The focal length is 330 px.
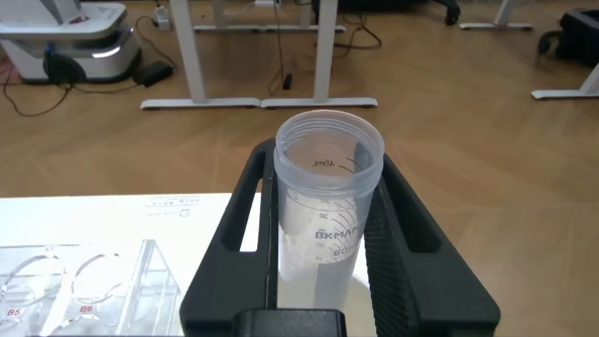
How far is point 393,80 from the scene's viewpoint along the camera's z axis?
1.909 m

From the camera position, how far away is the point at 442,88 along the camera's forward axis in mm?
1872

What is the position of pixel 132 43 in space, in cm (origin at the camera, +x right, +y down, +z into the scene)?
(-99.0, -74.0, 190.9)

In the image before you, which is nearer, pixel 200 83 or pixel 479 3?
pixel 200 83

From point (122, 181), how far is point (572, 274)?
5.379ft

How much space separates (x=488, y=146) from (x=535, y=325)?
32.19 inches

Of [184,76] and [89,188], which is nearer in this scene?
[89,188]

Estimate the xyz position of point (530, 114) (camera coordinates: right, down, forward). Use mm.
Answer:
(1201, -280, 1706)

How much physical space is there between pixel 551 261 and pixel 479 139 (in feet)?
2.092

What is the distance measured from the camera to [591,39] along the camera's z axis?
1.976 meters

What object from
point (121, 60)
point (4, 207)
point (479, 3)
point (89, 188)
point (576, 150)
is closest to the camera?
point (4, 207)

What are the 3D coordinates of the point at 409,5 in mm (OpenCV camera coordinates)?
(934, -1377, 2766)

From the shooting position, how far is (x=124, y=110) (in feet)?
5.300

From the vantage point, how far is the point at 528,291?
3.390 feet

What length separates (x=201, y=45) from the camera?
2.130 metres

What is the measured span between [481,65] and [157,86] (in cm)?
196.5

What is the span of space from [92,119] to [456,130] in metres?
1.767

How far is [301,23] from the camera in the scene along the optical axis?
234.1 centimetres

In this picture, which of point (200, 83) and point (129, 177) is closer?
point (129, 177)

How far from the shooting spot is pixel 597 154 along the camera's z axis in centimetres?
149.7

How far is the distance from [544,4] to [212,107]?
3.086m

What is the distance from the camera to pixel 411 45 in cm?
223.2

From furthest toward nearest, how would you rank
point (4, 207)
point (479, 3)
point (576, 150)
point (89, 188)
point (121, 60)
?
point (479, 3) > point (121, 60) > point (576, 150) > point (89, 188) > point (4, 207)
